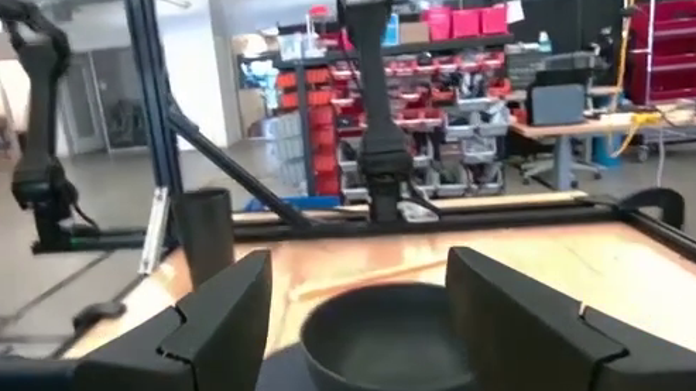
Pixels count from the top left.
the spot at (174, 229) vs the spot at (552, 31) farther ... The spot at (552, 31)
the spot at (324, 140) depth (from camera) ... 2.73 meters
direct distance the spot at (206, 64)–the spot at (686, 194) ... 4.59 meters
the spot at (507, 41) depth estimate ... 2.18 meters
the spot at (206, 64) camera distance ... 5.08 meters
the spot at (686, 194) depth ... 3.40 meters
